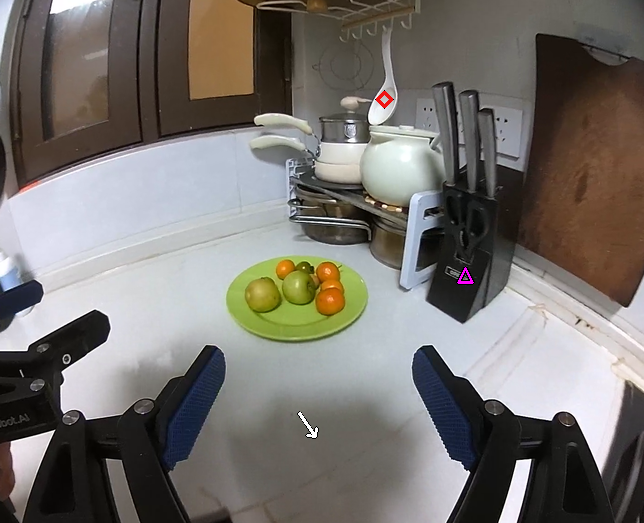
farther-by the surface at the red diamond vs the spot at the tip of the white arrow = 24.6 cm
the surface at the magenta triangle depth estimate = 37.2 cm
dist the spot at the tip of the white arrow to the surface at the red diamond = 57.0 cm
